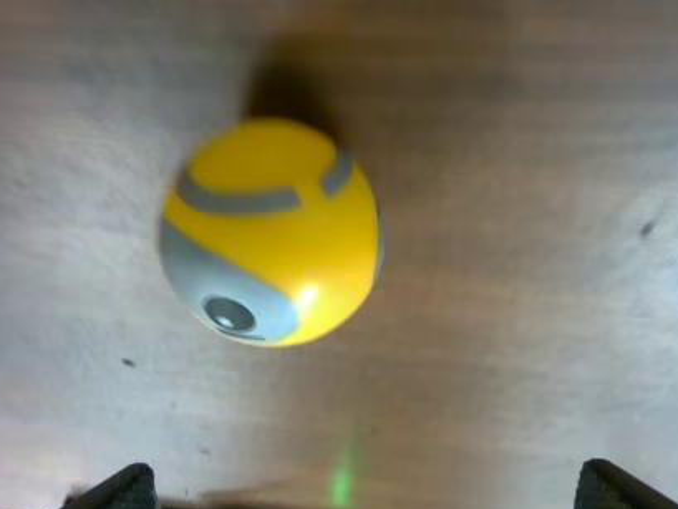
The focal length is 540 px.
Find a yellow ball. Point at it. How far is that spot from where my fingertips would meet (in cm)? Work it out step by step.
Where the fingertips would meet: pixel (368, 490), depth ≈ 9.5 cm
Yellow ball: pixel (269, 241), depth ≈ 11.7 cm
Forward = object depth − fingertip depth = 11.7 − 9.5 = 2.2 cm
Right of the fingertips ≈ -2.2 cm
Down from the fingertips ≈ -4.6 cm
Total distance = √(forward² + right² + down²) = √(2.2² + (-2.2)² + (-4.6)²) = 5.6 cm
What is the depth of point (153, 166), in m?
0.167
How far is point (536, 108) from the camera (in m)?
0.140
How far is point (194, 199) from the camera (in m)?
0.119
